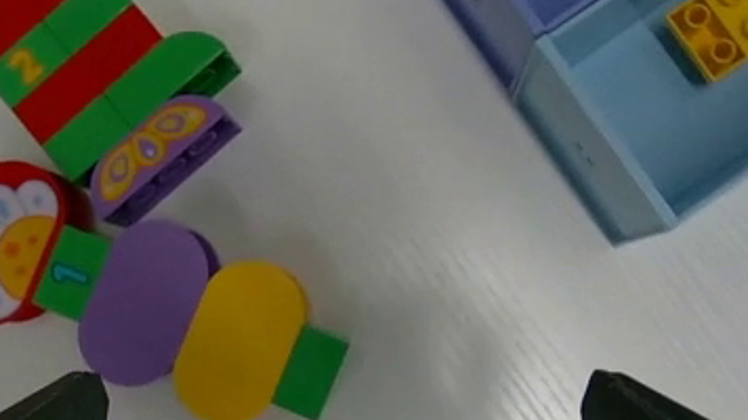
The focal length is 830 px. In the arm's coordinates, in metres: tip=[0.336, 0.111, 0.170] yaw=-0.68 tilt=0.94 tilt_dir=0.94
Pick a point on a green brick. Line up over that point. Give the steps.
Green brick: pixel (316, 355)
Spot straight below the gripper: (377, 369)
Gap right in the picture ≈ -0.021 m
Gap up in the picture ≈ 0.006 m
Picture right, in the arm's axes = (cos(yaw), sin(yaw)) = (cos(-0.68), sin(-0.68)) = (0.778, -0.629)
Picture up, in the arm's axes = (-sin(yaw), cos(yaw)) = (0.629, 0.778)
Move = gap right * picture right + gap up * picture up = -0.021 * (0.778, -0.629) + 0.006 * (0.629, 0.778) = (-0.013, 0.018) m
Goal = tip + move = (0.336, 0.111) + (-0.013, 0.018) = (0.323, 0.129) m
Distance to move = sqrt((-0.013)^2 + 0.018^2) = 0.022 m
Lined up before moving (within 0.02 m)? 0.022 >= 0.02, so no
